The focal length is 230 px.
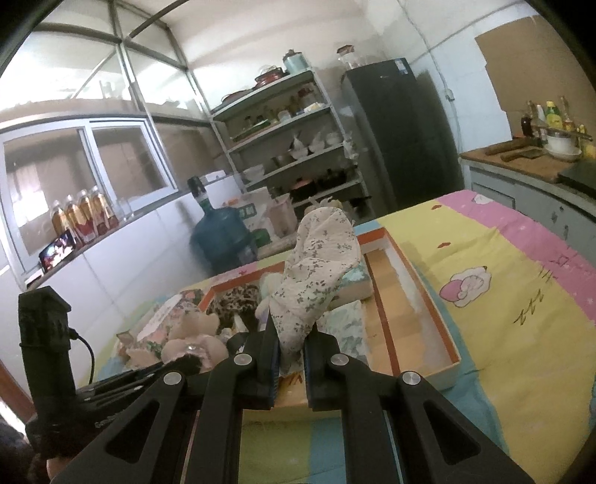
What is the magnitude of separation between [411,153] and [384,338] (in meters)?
1.788

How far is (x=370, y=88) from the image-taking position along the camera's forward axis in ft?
4.274

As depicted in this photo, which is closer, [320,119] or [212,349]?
[212,349]

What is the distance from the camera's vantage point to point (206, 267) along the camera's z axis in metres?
1.117

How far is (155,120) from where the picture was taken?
1.122 metres

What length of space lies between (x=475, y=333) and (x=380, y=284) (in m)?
0.126

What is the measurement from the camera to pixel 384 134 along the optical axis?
4.808 feet

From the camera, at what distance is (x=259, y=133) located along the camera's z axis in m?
1.735

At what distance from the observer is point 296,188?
1.925 m

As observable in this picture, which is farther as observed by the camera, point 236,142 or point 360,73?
point 236,142

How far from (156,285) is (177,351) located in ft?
2.388

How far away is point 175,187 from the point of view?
1.200m

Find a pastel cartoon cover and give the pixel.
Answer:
(522,290)

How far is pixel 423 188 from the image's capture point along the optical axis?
63.23 inches

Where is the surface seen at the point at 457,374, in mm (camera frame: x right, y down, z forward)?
(105, 76, 103)

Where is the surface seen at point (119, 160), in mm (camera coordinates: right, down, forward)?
(-849, -461, 815)

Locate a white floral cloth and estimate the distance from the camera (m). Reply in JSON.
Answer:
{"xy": [317, 268], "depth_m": 0.101}

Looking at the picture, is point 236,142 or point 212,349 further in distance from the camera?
point 236,142

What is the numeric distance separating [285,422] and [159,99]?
1997mm
